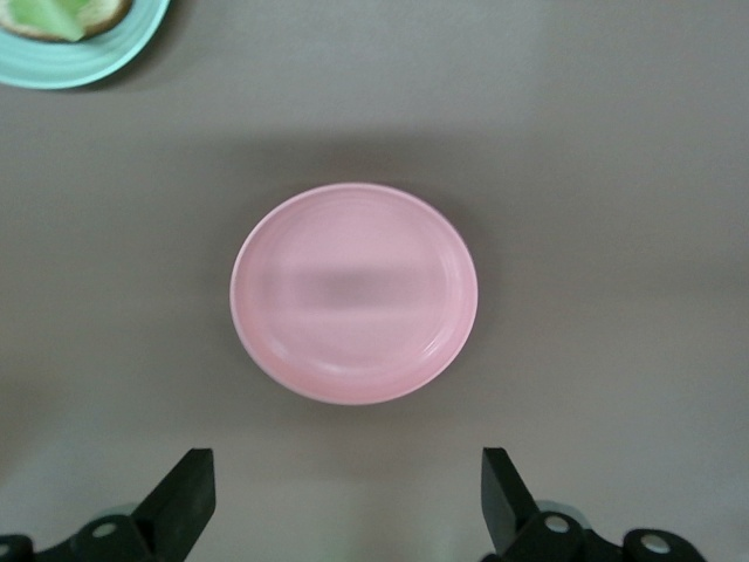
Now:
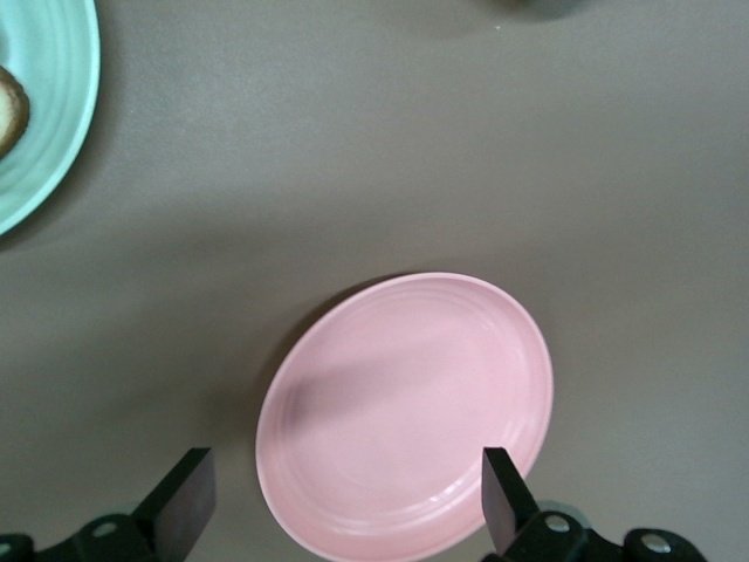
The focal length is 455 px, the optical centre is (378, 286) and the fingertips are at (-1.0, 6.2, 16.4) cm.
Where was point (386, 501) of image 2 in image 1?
[332, 357]
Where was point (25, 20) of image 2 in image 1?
out of view
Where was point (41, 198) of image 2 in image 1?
[129, 58]
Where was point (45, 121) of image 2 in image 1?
[142, 5]
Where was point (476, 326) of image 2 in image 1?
[428, 247]
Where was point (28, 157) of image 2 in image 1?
[129, 29]
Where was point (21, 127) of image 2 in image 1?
[127, 6]
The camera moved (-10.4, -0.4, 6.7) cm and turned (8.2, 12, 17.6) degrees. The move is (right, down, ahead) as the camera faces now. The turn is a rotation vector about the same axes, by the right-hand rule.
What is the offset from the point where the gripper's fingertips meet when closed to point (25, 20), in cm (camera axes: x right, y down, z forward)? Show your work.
In image 1: out of view, so can't triangulate
Depth by eye ≈ 19.0 cm
Right of the camera = (x - centre x) · depth / focal length = (25 - 378) · 19.0 / 455 = -14.7 cm
Down from the camera = (y - centre y) · depth / focal length = (20 - 286) · 19.0 / 455 = -11.1 cm
From the fingertips = (right, down, depth) - fingertips = (-14.7, -11.1, 19.0) - (-1.0, 6.2, 16.4) = (-13.7, -17.3, 2.6) cm
Between the fingers? no
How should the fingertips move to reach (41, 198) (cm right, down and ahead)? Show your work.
In image 1: (129, 58)
Lens distortion: small
Corrected for the turn = (129, 58) rotated by (-8.2, -12, -17.6) degrees = (-52, 212)
Disparity in x = -52 - 41 = -93 px
Pixels from centre = -52 - 378 = -430 px
Depth = (focal length · move right - pixels from centre · move ahead) / disparity = (455 · (-10.4) - (-430) · 6.7) / (-93) = (-4732 - (-2881)) / (-93) = -1851 / (-93) = 19.9 cm
Right of the camera ≈ -14.9 cm
Down from the camera ≈ -3.9 cm
From the fingertips = (right, down, depth) - fingertips = (-14.9, -3.9, 19.9) - (-1.0, 6.2, 16.4) = (-13.9, -10.1, 3.5) cm
Between the fingers? no
